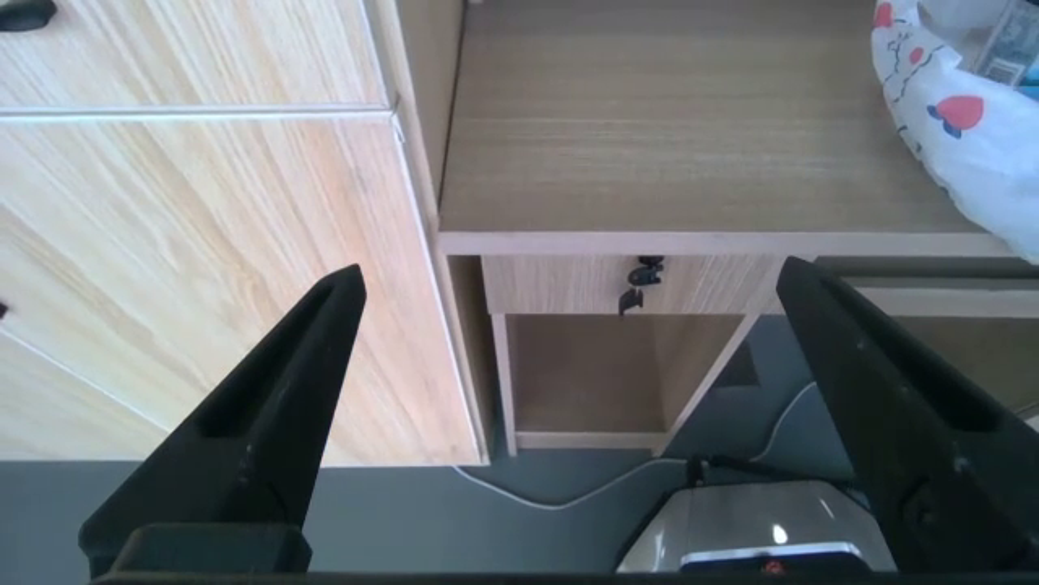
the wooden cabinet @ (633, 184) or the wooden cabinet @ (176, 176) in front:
the wooden cabinet @ (176, 176)
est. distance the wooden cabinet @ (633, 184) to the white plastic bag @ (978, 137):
0.233m
